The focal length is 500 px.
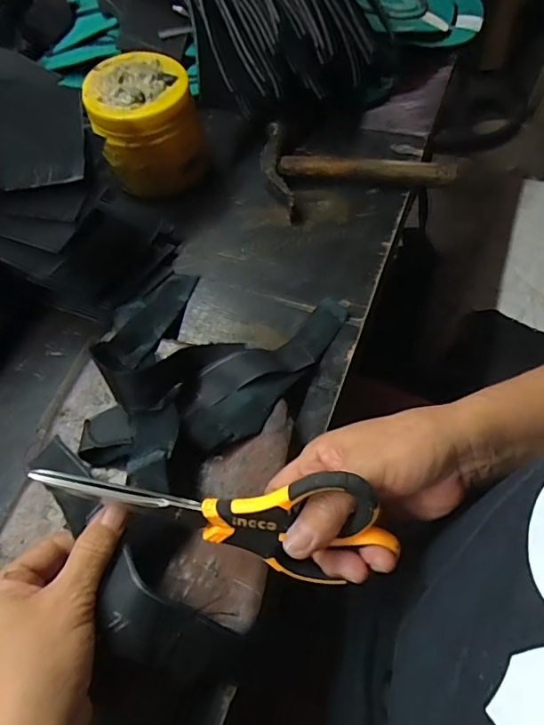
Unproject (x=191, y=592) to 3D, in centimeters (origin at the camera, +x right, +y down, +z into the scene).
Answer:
(-4.8, 13.7, 30.0)

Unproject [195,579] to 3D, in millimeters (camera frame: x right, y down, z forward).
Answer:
(-46, 131, 303)

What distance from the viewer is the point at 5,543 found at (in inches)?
12.63

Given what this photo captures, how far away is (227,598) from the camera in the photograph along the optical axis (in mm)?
297

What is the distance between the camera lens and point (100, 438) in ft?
1.10

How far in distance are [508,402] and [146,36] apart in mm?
553

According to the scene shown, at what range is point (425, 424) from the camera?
0.907 ft

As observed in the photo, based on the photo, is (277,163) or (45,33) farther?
(45,33)

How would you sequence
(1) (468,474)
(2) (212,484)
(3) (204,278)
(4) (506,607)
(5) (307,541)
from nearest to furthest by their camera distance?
1. (4) (506,607)
2. (5) (307,541)
3. (1) (468,474)
4. (2) (212,484)
5. (3) (204,278)

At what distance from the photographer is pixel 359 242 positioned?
460 millimetres

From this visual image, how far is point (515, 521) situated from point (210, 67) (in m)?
0.48

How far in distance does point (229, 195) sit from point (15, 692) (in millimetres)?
425

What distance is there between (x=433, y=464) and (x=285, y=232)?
28.1cm

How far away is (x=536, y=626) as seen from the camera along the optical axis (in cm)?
20.1

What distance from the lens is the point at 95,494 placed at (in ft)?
0.93

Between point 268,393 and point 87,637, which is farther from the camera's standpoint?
point 268,393

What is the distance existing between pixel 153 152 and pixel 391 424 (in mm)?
337

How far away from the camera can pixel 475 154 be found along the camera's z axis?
1.61m

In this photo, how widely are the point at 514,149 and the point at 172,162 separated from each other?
4.895ft

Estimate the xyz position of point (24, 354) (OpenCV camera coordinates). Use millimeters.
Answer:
(-207, -6, 420)

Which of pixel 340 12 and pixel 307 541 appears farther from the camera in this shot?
pixel 340 12

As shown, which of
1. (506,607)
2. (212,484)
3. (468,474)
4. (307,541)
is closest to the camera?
(506,607)

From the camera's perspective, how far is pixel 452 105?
157.0 centimetres
